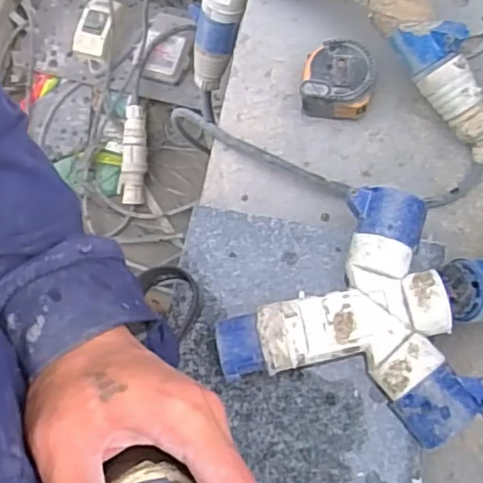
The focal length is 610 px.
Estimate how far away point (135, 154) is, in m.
1.321
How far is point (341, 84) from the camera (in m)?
0.570
